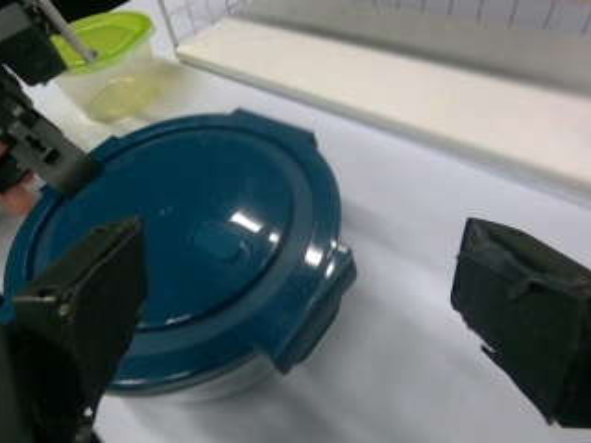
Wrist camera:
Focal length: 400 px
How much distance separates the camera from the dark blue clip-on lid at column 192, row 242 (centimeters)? 15.8 cm.
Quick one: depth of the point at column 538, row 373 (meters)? 0.073 m.
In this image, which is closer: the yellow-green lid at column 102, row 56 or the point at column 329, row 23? The yellow-green lid at column 102, row 56.
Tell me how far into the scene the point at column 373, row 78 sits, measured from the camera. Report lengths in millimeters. 318 mm.
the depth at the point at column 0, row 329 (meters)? 0.058 m.
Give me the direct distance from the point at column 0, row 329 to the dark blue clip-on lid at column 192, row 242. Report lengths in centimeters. 10.0 cm.
